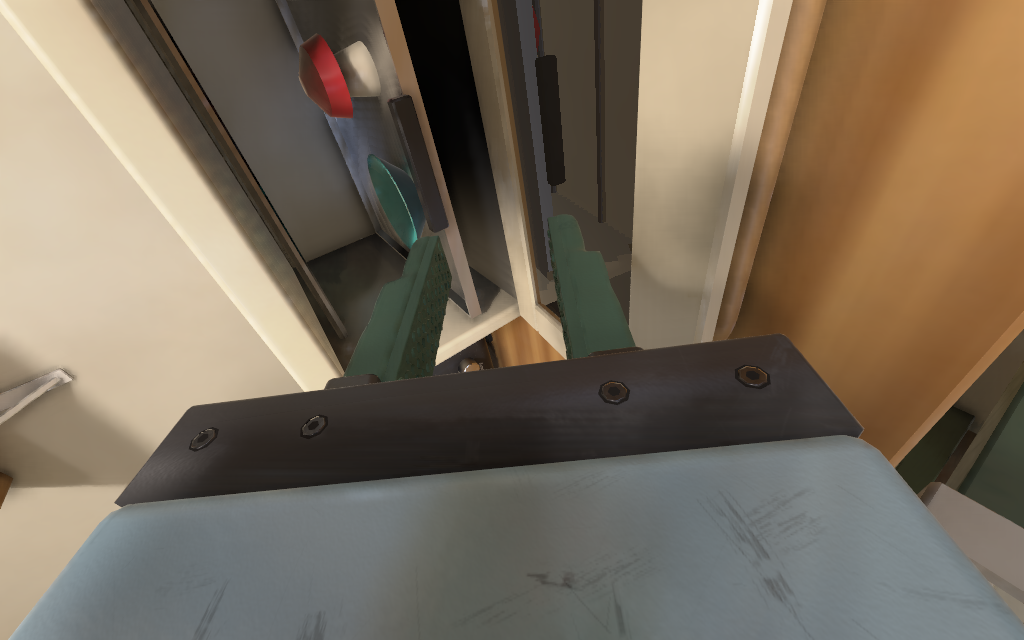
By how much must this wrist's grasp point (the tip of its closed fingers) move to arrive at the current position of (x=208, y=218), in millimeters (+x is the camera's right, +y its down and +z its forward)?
(-138, -20, 32)

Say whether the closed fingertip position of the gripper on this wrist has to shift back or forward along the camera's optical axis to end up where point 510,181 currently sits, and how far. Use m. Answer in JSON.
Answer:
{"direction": "forward", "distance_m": 0.085}

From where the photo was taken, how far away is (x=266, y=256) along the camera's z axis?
226 millimetres

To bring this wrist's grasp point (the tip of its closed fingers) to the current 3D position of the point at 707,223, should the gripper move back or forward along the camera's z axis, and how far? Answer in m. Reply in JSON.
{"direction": "back", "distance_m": 0.027}

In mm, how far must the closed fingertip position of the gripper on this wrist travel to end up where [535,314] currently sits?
155

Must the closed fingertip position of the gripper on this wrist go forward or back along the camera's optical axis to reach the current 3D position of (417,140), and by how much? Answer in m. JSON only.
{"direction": "forward", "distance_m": 0.072}

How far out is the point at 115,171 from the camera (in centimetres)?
41.9

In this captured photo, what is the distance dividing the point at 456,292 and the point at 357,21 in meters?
0.198

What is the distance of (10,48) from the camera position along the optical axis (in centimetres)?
34.7

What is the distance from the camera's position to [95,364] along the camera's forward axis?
0.485m

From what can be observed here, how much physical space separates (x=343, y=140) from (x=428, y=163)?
24.6 centimetres

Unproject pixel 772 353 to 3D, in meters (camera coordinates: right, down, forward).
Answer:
(0.041, 0.005, 0.061)

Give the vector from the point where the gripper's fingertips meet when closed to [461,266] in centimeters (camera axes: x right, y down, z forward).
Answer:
(-3.2, -1.2, 13.8)

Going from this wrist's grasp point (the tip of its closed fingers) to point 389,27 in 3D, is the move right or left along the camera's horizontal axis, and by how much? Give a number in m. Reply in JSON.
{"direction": "left", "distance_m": 0.057}

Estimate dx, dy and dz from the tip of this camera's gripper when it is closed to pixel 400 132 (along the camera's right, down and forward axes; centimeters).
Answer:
(-5.7, -7.8, 6.7)

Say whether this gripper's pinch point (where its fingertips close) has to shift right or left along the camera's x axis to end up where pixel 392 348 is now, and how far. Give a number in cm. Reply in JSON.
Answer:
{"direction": "left", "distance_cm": 2.5}

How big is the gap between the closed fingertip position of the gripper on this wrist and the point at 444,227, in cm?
11.9

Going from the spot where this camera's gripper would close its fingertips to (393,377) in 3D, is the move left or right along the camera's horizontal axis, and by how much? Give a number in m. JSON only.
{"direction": "left", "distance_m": 0.022}

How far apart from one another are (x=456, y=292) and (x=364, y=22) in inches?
7.72

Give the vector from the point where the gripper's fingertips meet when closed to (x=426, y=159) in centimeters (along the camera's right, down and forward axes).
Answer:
(-4.5, -6.8, 7.9)
